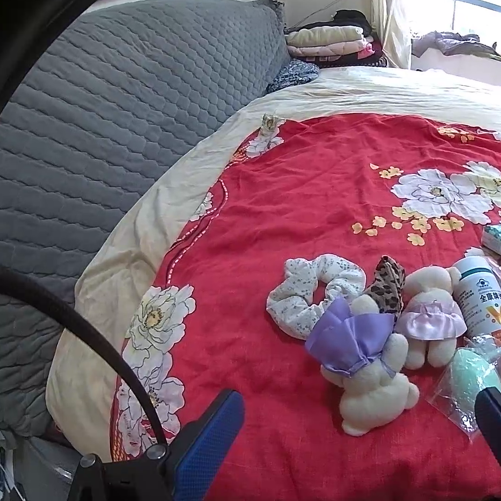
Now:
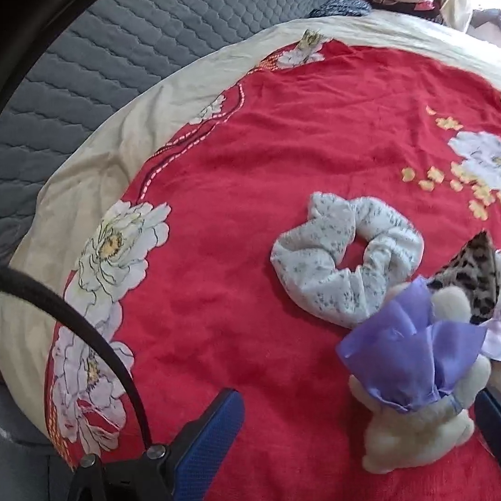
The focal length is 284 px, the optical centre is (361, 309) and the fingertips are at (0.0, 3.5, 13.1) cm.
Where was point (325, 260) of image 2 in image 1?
[299, 302]
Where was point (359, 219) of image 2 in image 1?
[319, 271]
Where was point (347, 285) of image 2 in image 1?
[314, 314]
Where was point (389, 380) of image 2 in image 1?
[332, 356]
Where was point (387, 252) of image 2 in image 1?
[338, 288]
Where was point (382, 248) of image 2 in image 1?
[335, 286]
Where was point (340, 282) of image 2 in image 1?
[309, 313]
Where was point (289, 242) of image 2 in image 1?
[275, 296]
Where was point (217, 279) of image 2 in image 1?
[234, 328]
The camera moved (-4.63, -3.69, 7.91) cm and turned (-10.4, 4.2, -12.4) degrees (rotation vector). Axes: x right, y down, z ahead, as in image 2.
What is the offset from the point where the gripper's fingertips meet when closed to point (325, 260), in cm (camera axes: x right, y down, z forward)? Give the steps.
In image 1: (299, 302)
Lens distortion: small
Corrected for the turn = (299, 302) rotated by (10.4, -4.2, 12.4) degrees = (284, 233)
Disparity in x = 284 - 325 = -41 px
Pixels from centre = 284 - 361 = -77 px
Depth = (focal length × move right - pixels from centre × move ahead) / disparity = (284 × (-4.63) - (-77) × 7.91) / (-41) = (-1314.92 - (-609.07)) / (-41) = -705.85 / (-41) = 17.2 cm
Right of the camera = (x - centre x) × depth / focal length = (325 - 361) × 17.2 / 284 = -2.2 cm
Down from the camera = (y - centre y) × depth / focal length = (260 - 309) × 17.2 / 284 = -3.0 cm
From the fingertips = (right, down, depth) - fingertips = (-2.2, -3.0, 17.2) - (0.0, 3.5, 13.1) = (-2.2, -6.5, 4.1) cm
Between the fingers? no
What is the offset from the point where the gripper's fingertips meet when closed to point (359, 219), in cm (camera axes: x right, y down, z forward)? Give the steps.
In image 1: (319, 271)
Lens distortion: small
Corrected for the turn = (319, 271) rotated by (10.4, -4.2, 12.4) degrees = (311, 205)
Disparity in x = 311 - 359 = -48 px
Pixels from centre = 311 - 361 = -50 px
Depth = (focal length × move right - pixels from centre × move ahead) / disparity = (284 × (-4.63) - (-50) × 7.91) / (-48) = (-1314.92 - (-395.5)) / (-48) = -919.42 / (-48) = 19.2 cm
Right of the camera ≈ -0.2 cm
Down from the camera ≈ -6.3 cm
From the fingertips = (right, down, depth) - fingertips = (-0.2, -6.3, 19.2) - (0.0, 3.5, 13.1) = (-0.2, -9.8, 6.1) cm
Between the fingers? no
